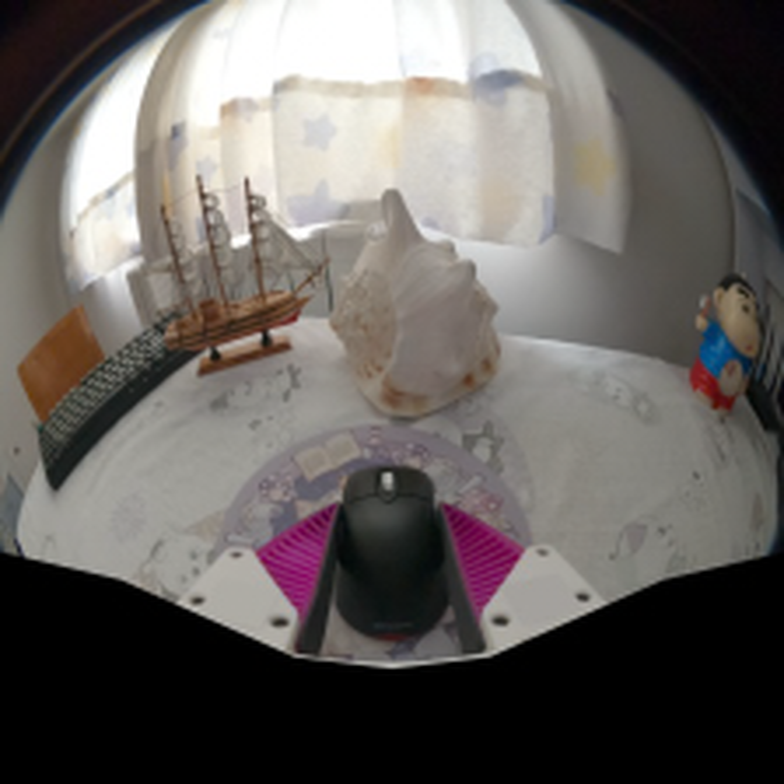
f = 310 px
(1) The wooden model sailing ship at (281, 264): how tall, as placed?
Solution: As it sits, the wooden model sailing ship at (281, 264) is 19.3 centimeters tall.
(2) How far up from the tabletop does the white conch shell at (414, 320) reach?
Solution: As it sits, the white conch shell at (414, 320) is 15.4 centimeters tall.
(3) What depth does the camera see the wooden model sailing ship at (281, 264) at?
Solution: The camera sees the wooden model sailing ship at (281, 264) at a depth of 32.4 centimeters.
